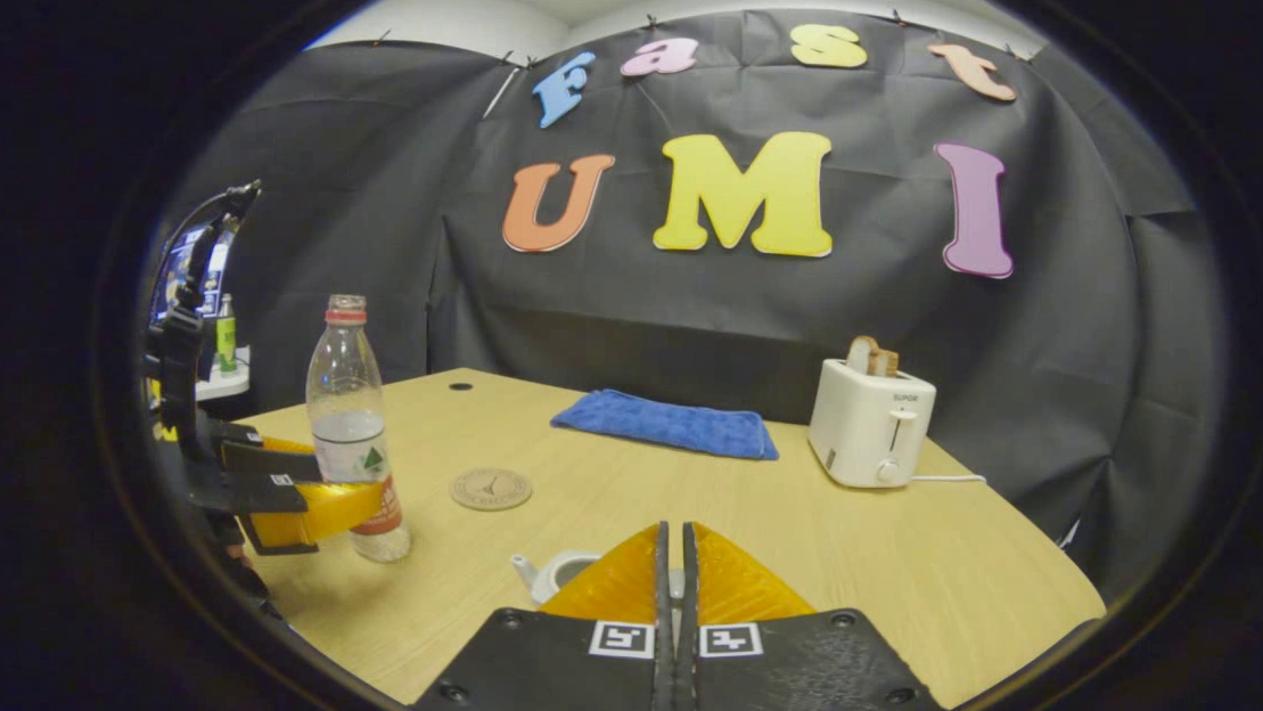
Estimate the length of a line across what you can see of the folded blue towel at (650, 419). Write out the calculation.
Actual size ~ 35.2 cm
Edges: (570, 407), (770, 439)
Size in pixels = sqrt((770 - 570)**2 + (439 - 407)**2) = 203 px
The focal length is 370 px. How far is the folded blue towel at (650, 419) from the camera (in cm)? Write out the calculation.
Distance = focal length * actual size / size in pixels = 370 * 35.2 / 203 = 64.2 cm
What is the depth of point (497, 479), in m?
0.387
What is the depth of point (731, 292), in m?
0.714
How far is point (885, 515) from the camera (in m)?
0.372
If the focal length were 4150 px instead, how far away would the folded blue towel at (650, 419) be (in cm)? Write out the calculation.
Distance = focal length * actual size / size in pixels = 4150 * 35.2 / 203 = 719.6 cm
